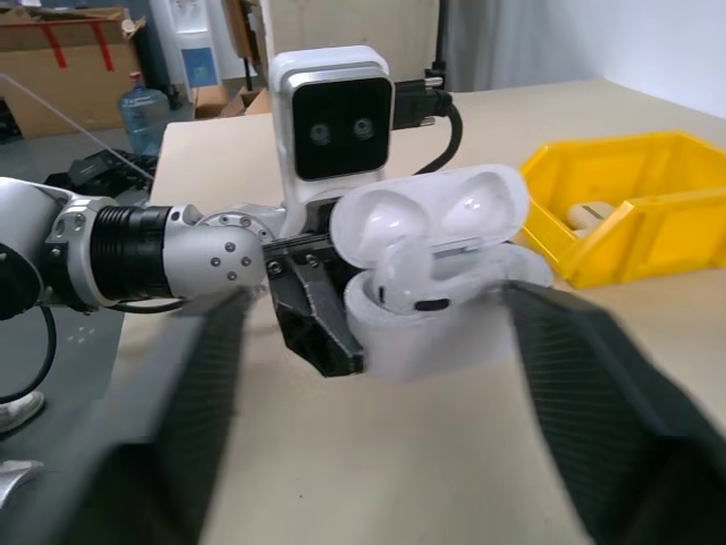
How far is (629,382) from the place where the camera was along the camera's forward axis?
6.4cm

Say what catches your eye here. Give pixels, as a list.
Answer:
- water bottle (141,114)

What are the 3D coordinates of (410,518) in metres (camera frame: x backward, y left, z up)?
(-0.205, -0.025, -0.115)

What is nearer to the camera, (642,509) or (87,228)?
(642,509)

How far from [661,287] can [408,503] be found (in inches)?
10.20

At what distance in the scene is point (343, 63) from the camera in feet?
0.56

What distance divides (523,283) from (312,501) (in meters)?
0.17

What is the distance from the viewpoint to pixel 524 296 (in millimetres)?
93

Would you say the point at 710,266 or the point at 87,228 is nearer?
the point at 87,228

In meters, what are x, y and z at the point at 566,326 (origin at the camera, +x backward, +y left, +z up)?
(-0.077, -0.036, -0.010)

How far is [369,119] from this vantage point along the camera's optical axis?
17.8cm

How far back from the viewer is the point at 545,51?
3.280ft

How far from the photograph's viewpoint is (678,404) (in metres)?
0.06

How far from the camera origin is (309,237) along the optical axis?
0.626ft

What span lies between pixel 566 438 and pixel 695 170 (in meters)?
0.43

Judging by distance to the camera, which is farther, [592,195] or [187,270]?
[592,195]

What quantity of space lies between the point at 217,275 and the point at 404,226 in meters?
0.15

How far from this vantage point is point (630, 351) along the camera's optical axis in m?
0.07
